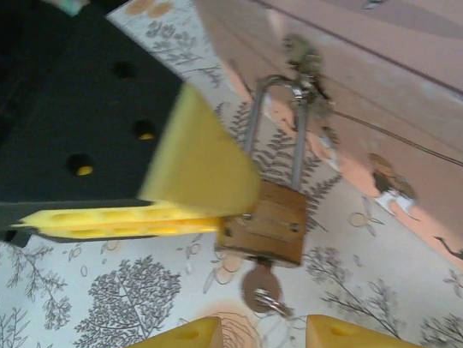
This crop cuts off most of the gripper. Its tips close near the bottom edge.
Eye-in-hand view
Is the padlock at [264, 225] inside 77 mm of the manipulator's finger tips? Yes.
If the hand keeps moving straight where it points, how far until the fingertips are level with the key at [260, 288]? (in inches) About 0.7 in.
